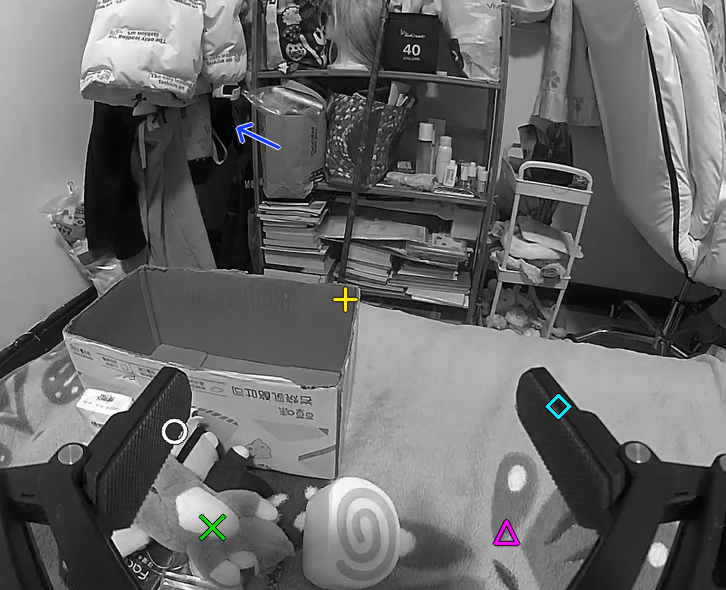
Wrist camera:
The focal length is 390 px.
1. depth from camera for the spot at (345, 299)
0.374 m
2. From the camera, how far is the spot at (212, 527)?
0.207 m
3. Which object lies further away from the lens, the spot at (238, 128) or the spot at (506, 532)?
The spot at (238, 128)
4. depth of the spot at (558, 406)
0.086 m
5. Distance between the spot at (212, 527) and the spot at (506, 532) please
0.224 m
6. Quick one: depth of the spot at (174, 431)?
0.093 m
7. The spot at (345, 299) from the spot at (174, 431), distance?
0.285 m
